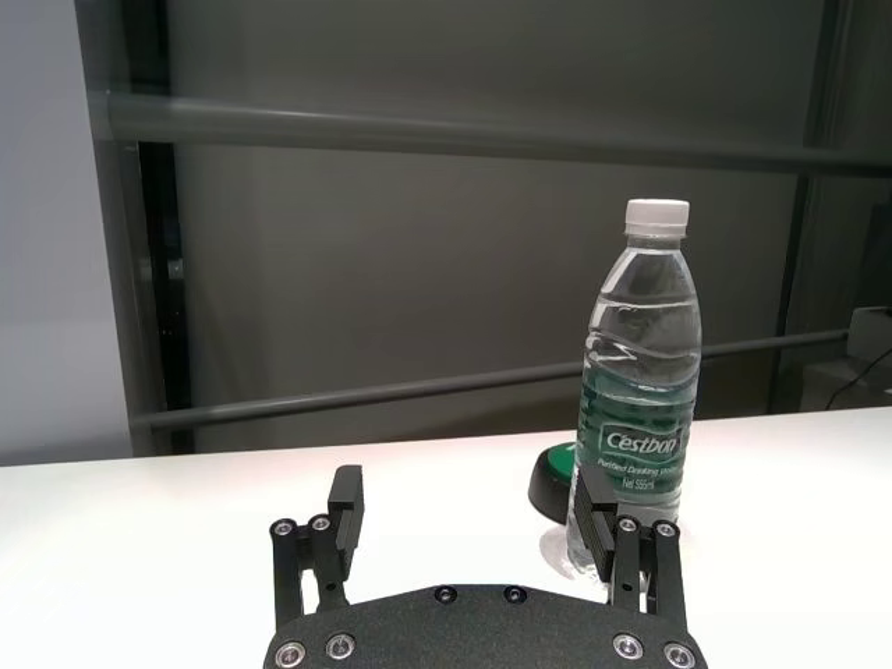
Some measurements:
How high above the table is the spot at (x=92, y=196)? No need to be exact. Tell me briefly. The spot at (x=92, y=196) is 22 centimeters above the table.
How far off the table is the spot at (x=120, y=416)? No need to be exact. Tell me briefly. Relative to the table, the height of the spot at (x=120, y=416) is 3 centimeters.
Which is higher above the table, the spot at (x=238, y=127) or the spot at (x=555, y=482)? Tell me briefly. The one that's higher is the spot at (x=238, y=127).
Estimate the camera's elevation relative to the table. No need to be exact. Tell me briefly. The camera is 22 centimeters above the table.
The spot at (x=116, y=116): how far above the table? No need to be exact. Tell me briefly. The spot at (x=116, y=116) is 30 centimeters above the table.
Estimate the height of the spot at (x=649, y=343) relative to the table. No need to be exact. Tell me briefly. Measured up from the table, the spot at (x=649, y=343) is at 15 centimeters.
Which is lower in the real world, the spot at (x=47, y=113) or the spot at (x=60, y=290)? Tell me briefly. Of the spot at (x=47, y=113) and the spot at (x=60, y=290), the spot at (x=60, y=290) is lower.
